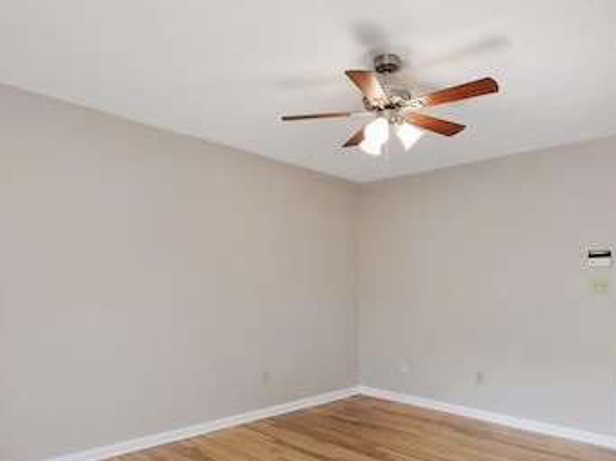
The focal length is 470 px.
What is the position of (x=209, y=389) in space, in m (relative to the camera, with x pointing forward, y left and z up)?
(3.77, 0.82, -1.33)

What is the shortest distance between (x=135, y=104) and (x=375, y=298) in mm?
3148

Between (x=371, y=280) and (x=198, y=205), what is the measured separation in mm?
2223

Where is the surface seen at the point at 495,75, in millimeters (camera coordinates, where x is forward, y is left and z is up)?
(2785, -1033, 845)

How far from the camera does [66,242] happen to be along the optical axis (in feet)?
10.0

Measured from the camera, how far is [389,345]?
16.3 ft

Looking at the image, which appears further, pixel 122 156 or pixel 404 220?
pixel 404 220

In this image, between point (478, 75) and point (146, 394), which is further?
point (146, 394)

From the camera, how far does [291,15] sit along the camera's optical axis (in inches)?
86.6

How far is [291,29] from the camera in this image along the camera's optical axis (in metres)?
2.32

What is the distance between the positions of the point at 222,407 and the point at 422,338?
6.93 ft

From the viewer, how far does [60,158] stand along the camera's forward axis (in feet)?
10.1

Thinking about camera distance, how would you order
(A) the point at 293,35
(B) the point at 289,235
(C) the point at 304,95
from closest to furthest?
(A) the point at 293,35
(C) the point at 304,95
(B) the point at 289,235

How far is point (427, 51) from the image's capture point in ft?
8.18

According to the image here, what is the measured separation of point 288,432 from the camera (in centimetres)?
374

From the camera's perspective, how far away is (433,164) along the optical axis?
462 cm

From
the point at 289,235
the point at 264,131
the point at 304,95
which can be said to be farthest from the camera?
the point at 289,235

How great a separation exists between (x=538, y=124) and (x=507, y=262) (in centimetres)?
125

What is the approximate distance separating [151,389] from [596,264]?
11.7 feet

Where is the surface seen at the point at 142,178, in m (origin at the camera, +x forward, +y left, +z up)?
(3.50, 1.23, 0.37)

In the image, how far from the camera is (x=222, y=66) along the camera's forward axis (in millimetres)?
2669

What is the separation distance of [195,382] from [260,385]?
0.72 m

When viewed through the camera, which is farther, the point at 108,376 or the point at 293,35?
the point at 108,376
